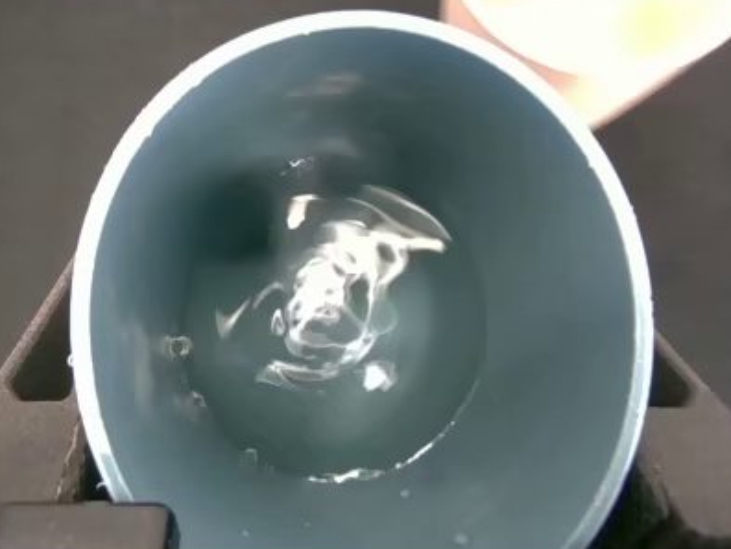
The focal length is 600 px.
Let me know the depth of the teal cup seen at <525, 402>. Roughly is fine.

10 centimetres

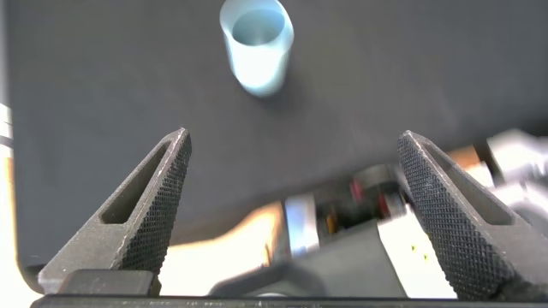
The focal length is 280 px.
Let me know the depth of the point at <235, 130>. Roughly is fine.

37 centimetres

